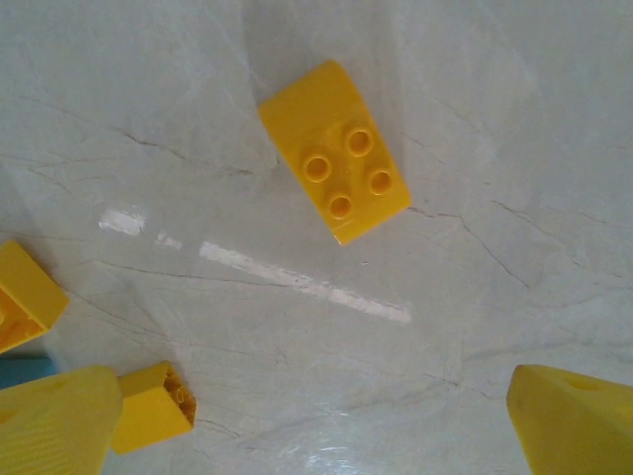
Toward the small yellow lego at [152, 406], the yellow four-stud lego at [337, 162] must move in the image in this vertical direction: down.
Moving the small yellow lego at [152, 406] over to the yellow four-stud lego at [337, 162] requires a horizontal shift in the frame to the right.
